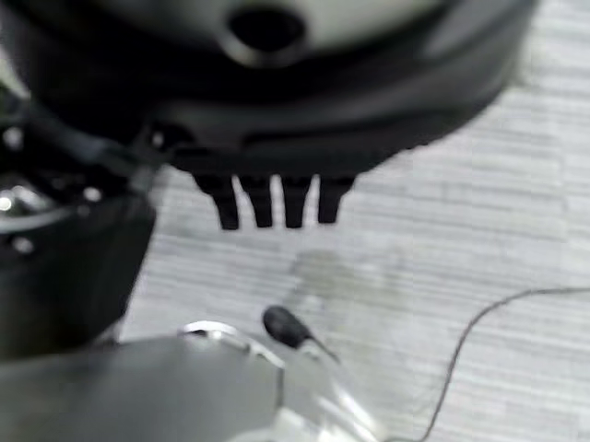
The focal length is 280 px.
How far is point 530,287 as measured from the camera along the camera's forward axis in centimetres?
52.1

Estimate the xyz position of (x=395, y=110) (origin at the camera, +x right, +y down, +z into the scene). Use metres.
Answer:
(0.020, -0.023, 0.054)

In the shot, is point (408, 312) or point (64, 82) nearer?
point (64, 82)

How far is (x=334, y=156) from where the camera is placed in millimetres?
67

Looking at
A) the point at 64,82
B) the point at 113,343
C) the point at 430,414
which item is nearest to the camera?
the point at 64,82

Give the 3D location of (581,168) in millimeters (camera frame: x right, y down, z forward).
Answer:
(588, -125, 562)

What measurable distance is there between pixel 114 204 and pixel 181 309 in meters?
0.57

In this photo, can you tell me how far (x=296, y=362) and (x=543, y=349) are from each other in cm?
54.4

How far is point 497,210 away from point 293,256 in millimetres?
419

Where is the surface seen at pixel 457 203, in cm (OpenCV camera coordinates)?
(33.4, -5.5, 56.7)

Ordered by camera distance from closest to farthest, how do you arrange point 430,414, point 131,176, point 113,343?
point 131,176
point 113,343
point 430,414

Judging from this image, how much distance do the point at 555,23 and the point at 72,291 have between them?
40.45 inches

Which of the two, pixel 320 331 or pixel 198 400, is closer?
pixel 198 400

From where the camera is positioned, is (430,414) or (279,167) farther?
(430,414)

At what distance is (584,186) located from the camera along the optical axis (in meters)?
0.55

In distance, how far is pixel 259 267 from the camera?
577 mm

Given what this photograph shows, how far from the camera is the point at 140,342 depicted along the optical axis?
12.1cm

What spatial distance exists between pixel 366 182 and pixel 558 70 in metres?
0.52

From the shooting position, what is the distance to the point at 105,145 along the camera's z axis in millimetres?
61

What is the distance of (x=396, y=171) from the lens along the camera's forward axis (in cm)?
59.5

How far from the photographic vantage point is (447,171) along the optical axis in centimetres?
58.4

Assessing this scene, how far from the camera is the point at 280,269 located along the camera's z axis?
572mm

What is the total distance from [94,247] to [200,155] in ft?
0.10
